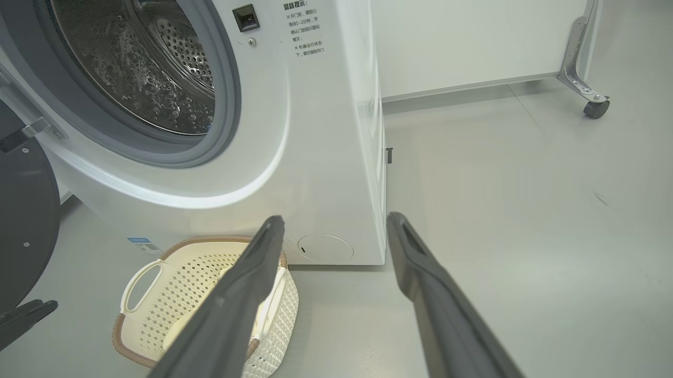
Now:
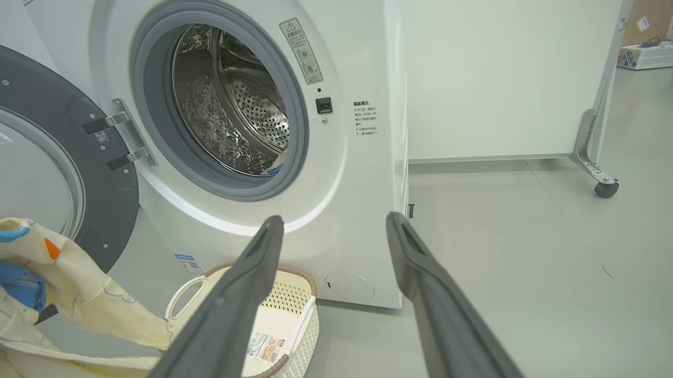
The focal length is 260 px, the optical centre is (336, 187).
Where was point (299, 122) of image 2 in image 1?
[219, 48]
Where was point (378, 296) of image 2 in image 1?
[358, 255]
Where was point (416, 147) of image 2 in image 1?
[388, 82]
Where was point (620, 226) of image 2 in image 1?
[612, 147]
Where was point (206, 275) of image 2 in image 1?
[162, 257]
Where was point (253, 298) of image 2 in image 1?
on the gripper
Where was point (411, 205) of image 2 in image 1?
[389, 149]
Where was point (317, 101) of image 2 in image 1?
[235, 12]
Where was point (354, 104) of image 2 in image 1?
[285, 7]
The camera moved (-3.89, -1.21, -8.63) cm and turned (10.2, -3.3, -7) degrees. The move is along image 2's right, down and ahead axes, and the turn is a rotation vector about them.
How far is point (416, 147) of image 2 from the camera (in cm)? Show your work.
Match in image 1: (388, 82)
Lens distortion: small
Without the rotation = (388, 82) rotated by (-10.2, 3.3, 7) degrees = (410, 139)
Parallax in y = 139 - 147 = -8 px, too small to triangulate
Estimated depth ≈ 98.4 cm
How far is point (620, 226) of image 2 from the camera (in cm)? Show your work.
Match in image 1: (612, 147)
Lens distortion: too large to triangulate
Estimated depth ≈ 67.2 cm
